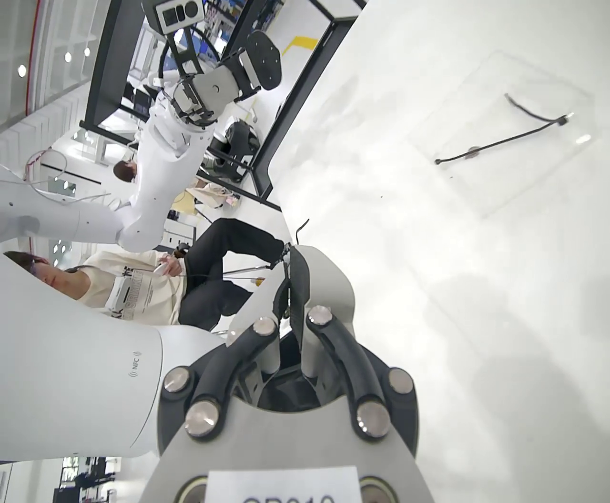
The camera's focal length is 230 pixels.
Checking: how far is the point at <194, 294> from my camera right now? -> 1.031 m
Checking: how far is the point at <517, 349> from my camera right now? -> 0.146 m
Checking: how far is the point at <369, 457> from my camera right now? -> 0.051 m
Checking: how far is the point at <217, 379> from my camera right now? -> 0.065 m
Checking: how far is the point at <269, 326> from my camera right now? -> 0.082 m
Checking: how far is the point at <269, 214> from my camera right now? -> 1.838 m
